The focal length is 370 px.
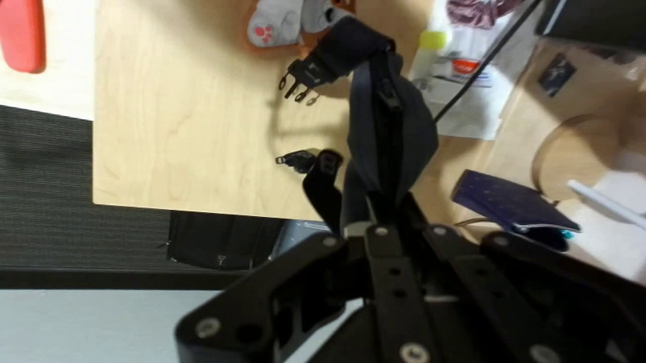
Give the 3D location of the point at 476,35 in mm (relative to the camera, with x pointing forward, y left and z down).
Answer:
(491, -200, -196)

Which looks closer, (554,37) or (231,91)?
(231,91)

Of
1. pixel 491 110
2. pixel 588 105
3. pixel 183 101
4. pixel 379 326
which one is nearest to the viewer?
pixel 379 326

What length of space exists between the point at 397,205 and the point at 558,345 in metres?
0.089

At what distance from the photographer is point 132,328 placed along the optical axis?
1.254 meters

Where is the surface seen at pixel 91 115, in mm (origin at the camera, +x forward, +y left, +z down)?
(504, 318, -92)

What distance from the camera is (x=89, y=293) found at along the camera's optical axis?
1.331 metres

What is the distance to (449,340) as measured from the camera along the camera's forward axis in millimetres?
83

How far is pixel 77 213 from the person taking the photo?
1275 mm

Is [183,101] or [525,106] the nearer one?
[183,101]

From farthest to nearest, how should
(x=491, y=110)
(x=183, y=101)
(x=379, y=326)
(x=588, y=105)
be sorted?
1. (x=588, y=105)
2. (x=491, y=110)
3. (x=183, y=101)
4. (x=379, y=326)

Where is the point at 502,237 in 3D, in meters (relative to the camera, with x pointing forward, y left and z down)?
(0.123, -0.059, 0.018)

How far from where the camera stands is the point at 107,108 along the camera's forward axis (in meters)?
0.437

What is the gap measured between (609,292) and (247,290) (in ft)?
0.310

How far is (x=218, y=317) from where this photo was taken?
0.287 ft

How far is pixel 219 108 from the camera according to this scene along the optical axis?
468 mm

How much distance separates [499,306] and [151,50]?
1.466 feet

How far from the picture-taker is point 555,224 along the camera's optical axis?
50.7cm

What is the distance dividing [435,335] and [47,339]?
145.4cm

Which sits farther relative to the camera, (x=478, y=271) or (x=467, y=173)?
(x=467, y=173)

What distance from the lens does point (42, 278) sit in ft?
4.351

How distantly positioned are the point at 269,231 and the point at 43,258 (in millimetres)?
830

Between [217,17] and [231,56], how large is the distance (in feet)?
0.143
